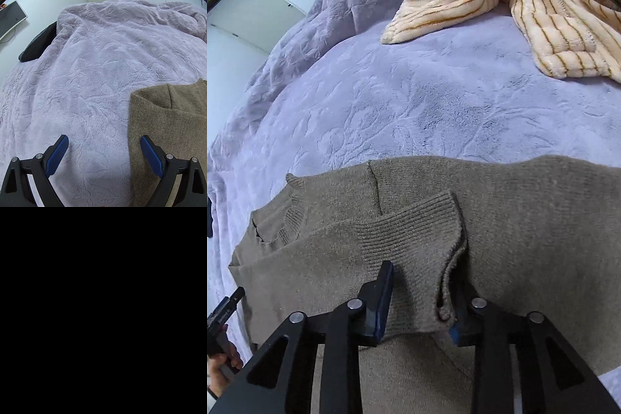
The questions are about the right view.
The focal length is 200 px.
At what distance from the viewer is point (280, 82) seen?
0.33 meters

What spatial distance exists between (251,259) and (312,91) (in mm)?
284

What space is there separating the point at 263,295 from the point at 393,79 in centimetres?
32.0

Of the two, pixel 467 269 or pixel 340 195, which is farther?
pixel 340 195

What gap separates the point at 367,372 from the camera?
0.361ft

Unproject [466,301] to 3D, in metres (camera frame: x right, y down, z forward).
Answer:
(0.023, 0.042, 0.079)

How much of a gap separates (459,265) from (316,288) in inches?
4.88

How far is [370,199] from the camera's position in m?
0.15

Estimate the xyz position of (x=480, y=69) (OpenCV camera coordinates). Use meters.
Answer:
(0.058, -0.122, 0.135)

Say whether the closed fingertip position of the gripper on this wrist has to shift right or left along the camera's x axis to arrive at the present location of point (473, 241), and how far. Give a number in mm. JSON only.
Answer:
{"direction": "right", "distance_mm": 32}

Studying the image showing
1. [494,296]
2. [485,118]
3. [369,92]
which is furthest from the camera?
[369,92]

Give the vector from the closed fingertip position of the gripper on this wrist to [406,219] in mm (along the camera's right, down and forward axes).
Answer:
(-7, -35, 0)

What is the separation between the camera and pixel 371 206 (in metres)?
0.14

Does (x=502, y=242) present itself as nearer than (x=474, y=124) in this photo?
Yes

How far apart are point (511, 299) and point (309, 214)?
17.4 centimetres

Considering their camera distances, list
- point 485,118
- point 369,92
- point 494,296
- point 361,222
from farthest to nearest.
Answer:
point 369,92, point 361,222, point 485,118, point 494,296

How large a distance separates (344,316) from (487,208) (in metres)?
0.09

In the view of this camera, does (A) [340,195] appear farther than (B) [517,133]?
Yes

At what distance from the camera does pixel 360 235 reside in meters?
0.14

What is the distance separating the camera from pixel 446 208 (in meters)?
0.12

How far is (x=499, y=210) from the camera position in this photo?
0.10 metres

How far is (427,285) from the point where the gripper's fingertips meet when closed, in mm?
24

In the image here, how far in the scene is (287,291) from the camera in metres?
0.17

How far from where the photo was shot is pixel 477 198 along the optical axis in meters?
0.11

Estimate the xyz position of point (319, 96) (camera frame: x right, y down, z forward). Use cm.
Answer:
(-13.4, -15.9, 22.4)

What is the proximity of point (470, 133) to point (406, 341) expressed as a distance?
0.15 meters

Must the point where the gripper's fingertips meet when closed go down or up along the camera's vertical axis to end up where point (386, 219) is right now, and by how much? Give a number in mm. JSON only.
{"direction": "up", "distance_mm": 35}
